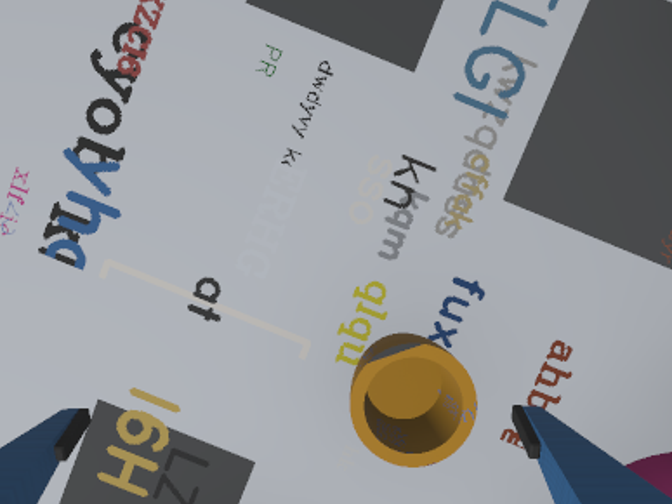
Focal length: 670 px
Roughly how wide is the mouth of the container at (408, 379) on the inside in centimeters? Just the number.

2.8

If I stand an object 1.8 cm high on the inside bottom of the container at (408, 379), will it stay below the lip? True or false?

true

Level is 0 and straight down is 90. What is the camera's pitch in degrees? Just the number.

88

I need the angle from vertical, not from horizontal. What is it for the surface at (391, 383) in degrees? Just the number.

90

